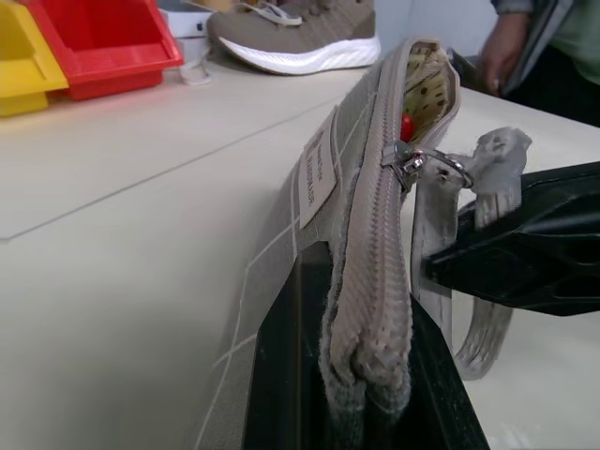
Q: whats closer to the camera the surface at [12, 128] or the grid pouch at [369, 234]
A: The grid pouch at [369, 234]
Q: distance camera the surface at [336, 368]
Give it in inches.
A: 2.2 inches
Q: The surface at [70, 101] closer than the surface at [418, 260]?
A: No
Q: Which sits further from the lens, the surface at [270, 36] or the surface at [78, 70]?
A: The surface at [270, 36]
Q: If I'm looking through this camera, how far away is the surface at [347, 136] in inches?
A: 4.7 inches
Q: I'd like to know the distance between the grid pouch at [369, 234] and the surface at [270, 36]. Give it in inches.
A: 18.8 inches
